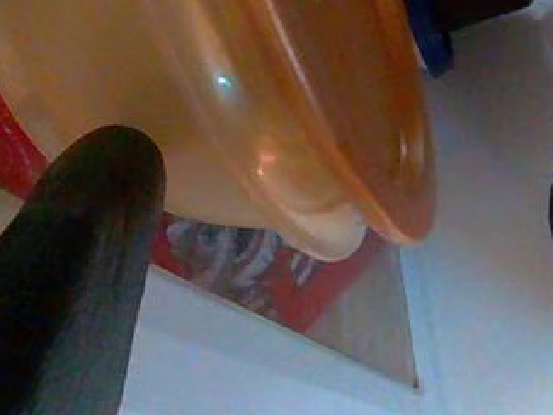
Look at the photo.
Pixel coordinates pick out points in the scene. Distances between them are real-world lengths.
The distance separating the point at (128,60) and the point at (87,332) is roughly 5.2 centimeters.
The picture puts the point at (87,332) at a depth of 7.3 centimeters.
Relative to the camera, the point at (80,142) sits at a depth of 9.7 centimeters.
The distance from the camera to the point at (128,60) comes out to 11.1 centimeters.
The distance from the camera to the point at (109,227) comes out to 8.2 centimeters.
The point at (419,159) lies at roughly 18.8 centimeters from the camera.
In this image, the depth of the point at (131,68) is roughly 11.1 centimeters.
